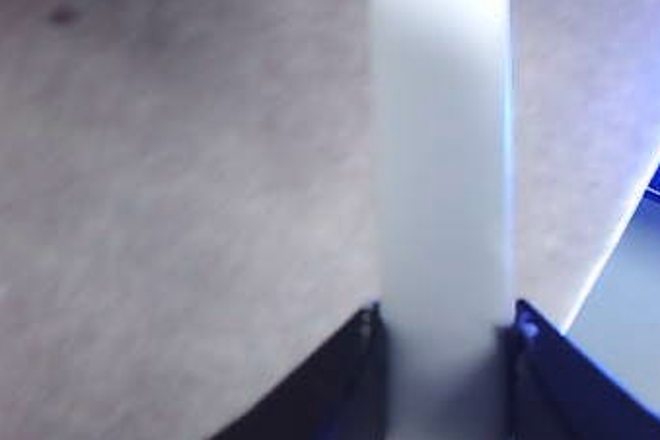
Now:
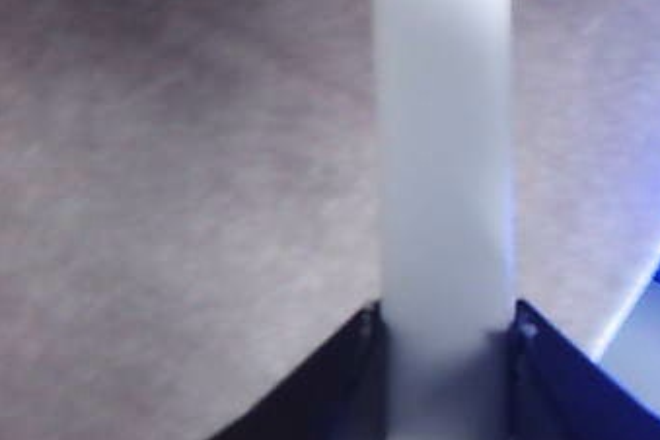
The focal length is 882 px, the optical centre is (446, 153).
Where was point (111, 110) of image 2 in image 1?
[171, 10]
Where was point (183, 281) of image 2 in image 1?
[245, 165]
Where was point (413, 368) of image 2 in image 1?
moved
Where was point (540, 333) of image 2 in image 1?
on the gripper
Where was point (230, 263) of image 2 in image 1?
[285, 146]
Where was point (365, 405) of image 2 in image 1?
on the gripper
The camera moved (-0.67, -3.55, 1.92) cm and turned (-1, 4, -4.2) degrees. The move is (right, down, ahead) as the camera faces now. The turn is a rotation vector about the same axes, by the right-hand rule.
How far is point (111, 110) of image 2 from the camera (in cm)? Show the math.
Same point in image 1: (171, 10)
Lens distortion: small
Corrected for the turn = (171, 10) rotated by (1, -4, 4.2) degrees = (113, -32)
Parallax in y = -32 - 110 = -142 px
Pixels from centre = -32 - 153 = -185 px
Depth = (focal length · move down - pixels from centre · move ahead) / parallax = (882 · (-3.55) - (-185) · 1.92) / (-142) = (-3131.1 - (-355.2)) / (-142) = -2775.9 / (-142) = 19.5 cm
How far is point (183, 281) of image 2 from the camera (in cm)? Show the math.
Same point in image 1: (245, 165)
Lens distortion: small
Corrected for the turn = (245, 165) rotated by (1, -4, 4.2) degrees = (179, 132)
Parallax in y = 132 - 281 = -149 px
Pixels from centre = 132 - 153 = -21 px
Depth = (focal length · move down - pixels from centre · move ahead) / parallax = (882 · (-3.55) - (-21) · 1.92) / (-149) = (-3131.1 - (-40.32)) / (-149) = -3090.78 / (-149) = 20.7 cm
